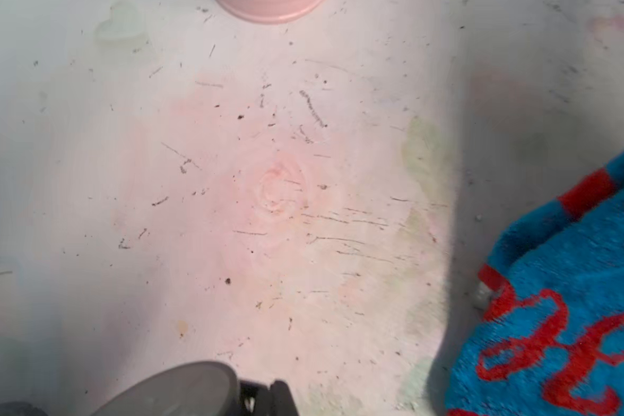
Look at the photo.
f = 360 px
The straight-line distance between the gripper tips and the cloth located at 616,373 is 17 centimetres.
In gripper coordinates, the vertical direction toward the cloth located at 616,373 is down.
